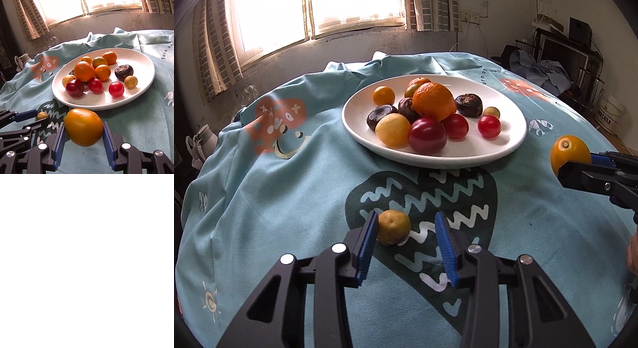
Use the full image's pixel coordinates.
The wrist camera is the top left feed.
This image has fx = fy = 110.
To grasp the larger orange-yellow fruit at (83, 129), the gripper must open about 36 millimeters.
Relative to the camera, the larger orange-yellow fruit at (83, 129) sits at a depth of 99 millimeters.
